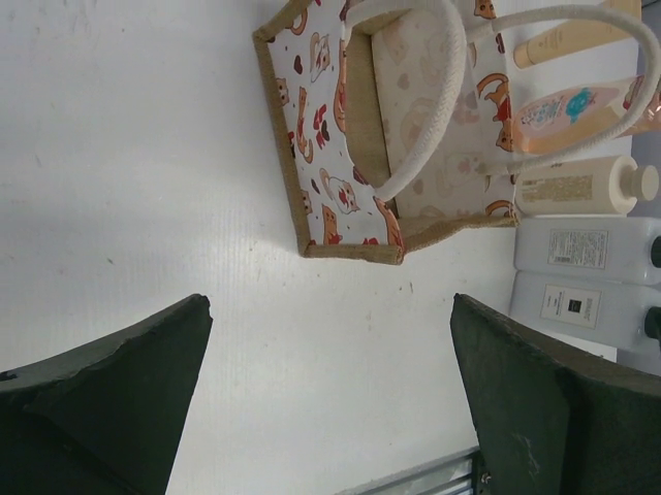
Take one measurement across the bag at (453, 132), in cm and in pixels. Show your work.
True size: about 27.8 cm
Endpoints: (275, 132), (622, 132)
Apparent size = 622 - 275 = 347 px
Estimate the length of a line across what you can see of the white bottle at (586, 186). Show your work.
True size: about 6.4 cm
Endpoints: (586, 160), (587, 214)
Apparent size = sqrt((587 - 586)^2 + (214 - 160)^2) = 54 px
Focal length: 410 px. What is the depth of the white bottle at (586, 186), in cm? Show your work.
Distance from the camera = focal length * true size / apparent size = 410 * 6.4 / 54 = 48.6 cm
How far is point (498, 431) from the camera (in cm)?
10.5
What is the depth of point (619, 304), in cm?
45.3
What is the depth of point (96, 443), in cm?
7.8
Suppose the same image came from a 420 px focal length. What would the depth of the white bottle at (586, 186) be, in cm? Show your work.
Distance from the camera = focal length * true size / apparent size = 420 * 6.4 / 54 = 49.8 cm
